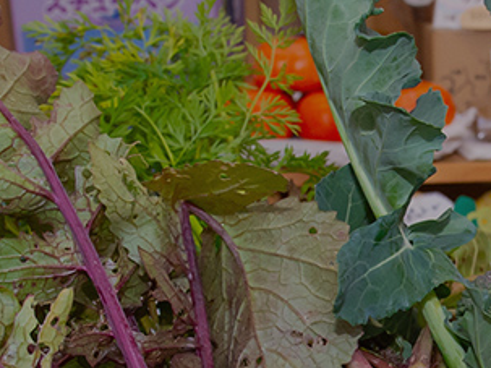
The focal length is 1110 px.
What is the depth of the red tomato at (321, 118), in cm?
143.8
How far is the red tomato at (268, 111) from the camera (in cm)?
94.3
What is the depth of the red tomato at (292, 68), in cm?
145.4
